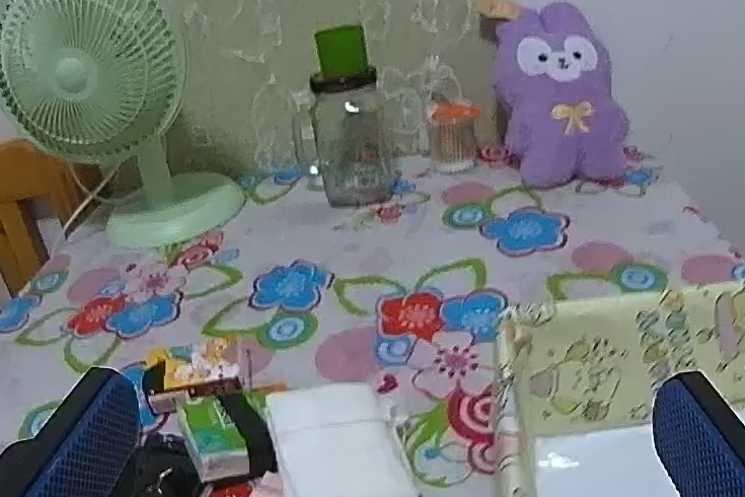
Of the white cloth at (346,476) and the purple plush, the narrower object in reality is the white cloth.
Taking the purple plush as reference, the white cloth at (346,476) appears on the left side in the photo.
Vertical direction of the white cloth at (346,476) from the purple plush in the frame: down
